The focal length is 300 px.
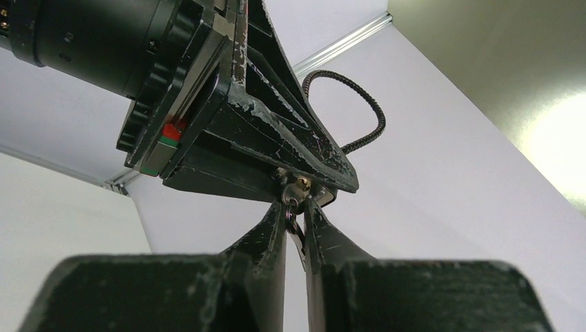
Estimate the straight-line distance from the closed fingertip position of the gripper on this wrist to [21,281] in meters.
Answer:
0.528

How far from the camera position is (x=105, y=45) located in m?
0.101

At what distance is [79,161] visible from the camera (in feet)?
2.453

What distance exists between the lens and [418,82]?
0.806m

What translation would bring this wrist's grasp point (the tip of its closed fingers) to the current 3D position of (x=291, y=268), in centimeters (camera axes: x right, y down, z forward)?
(-0.8, 23.4, 58.9)

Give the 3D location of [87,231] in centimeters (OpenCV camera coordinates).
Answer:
(-43.8, 13.7, 62.0)

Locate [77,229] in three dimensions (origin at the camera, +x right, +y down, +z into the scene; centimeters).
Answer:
(-44.4, 12.8, 59.9)

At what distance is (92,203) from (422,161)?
0.794 metres

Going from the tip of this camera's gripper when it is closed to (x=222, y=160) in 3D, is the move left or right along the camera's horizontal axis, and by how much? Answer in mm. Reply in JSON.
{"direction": "left", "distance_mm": 32}

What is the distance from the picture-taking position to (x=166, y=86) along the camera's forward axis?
9.9 centimetres

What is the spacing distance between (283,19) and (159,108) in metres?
0.684

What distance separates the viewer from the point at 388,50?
854 mm

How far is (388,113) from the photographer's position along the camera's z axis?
2.598ft

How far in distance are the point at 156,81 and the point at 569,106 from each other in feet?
3.786

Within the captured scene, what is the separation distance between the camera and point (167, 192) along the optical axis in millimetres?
853

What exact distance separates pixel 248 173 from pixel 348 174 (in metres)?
0.049

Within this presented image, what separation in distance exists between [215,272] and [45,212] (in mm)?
690

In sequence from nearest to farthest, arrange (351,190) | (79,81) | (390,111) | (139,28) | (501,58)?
1. (139,28)
2. (351,190)
3. (79,81)
4. (390,111)
5. (501,58)

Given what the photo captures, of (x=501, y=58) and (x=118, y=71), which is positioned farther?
(x=501, y=58)

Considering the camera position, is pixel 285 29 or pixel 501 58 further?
pixel 501 58

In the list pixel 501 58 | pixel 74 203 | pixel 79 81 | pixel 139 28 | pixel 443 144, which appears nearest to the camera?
pixel 139 28

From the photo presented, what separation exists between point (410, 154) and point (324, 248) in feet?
2.378

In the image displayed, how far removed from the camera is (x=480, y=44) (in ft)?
3.423

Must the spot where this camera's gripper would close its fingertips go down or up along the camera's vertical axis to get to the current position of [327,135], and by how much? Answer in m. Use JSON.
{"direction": "up", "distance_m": 0.033}

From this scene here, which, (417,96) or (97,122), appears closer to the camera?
(97,122)

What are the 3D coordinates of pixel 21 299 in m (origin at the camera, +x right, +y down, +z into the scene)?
(-0.397, 0.194, 0.428)

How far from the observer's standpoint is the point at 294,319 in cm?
70.0
